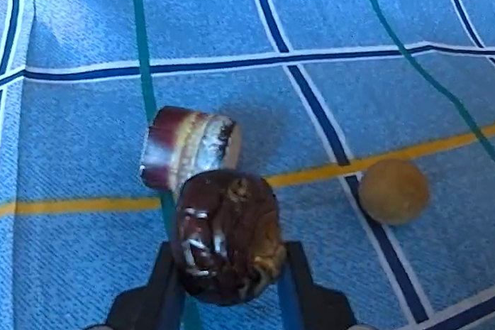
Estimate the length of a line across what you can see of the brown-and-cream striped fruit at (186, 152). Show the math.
True span: about 3.3 cm
Endpoints: (143, 145), (237, 162)
Span in the image = sqrt((237 - 143)^2 + (162 - 145)^2) = 96 px
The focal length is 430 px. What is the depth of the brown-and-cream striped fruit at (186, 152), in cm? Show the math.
Depth = focal length * true span / span in the image = 430 * 3.3 / 96 = 14.8 cm
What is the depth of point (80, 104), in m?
0.195
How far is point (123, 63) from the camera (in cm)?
21.4
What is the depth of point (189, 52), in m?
0.225
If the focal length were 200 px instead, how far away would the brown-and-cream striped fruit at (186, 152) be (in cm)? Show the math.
Depth = focal length * true span / span in the image = 200 * 3.3 / 96 = 6.9 cm
